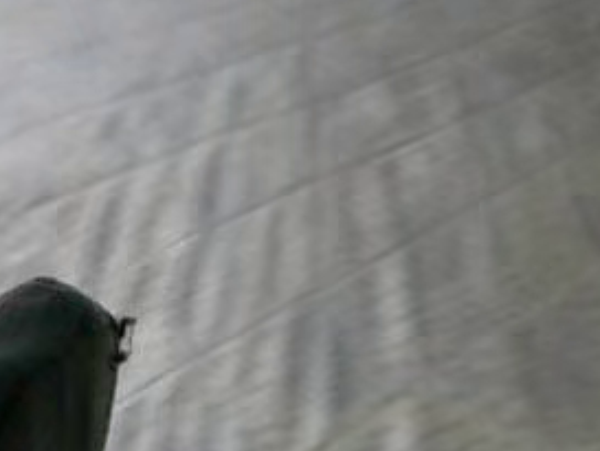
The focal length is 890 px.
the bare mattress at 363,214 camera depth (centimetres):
68.8
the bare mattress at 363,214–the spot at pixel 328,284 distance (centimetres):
9.0
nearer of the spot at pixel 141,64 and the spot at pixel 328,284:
spot at pixel 328,284
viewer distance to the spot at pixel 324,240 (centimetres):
65.8
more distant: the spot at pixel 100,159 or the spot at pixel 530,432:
spot at pixel 100,159
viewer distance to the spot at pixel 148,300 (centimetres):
59.2
